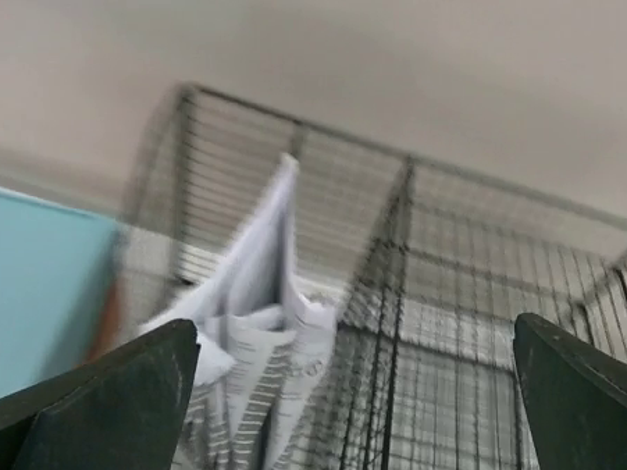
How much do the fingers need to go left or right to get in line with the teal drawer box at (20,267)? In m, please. Probably 0.239 metres left.
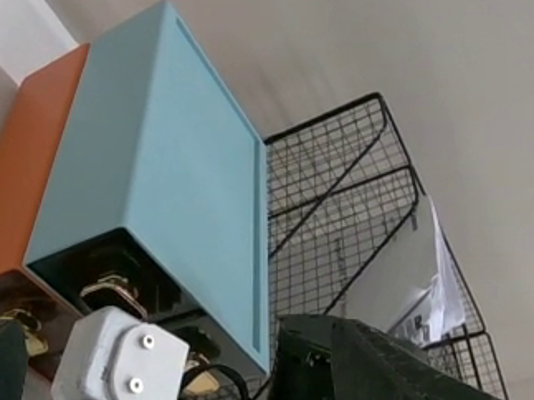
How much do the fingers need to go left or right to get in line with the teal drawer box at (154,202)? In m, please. Probably 0.018 metres left.
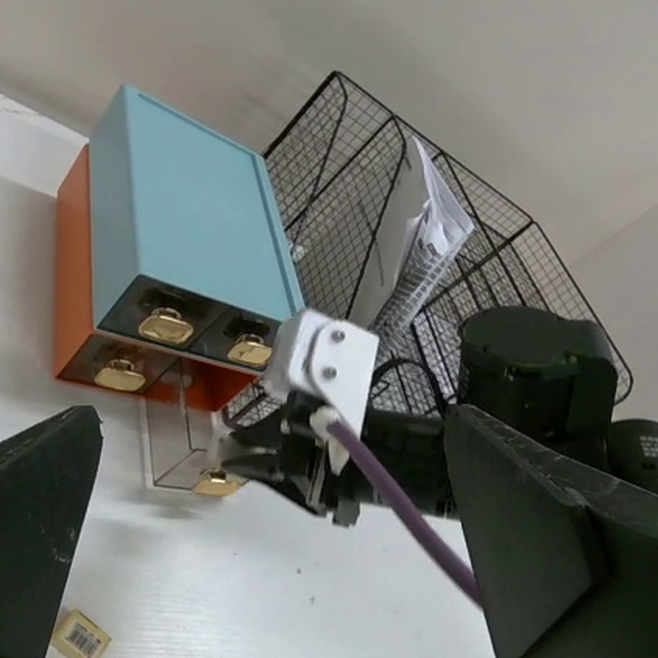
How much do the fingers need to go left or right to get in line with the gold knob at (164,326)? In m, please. Probably 0.086 metres left.
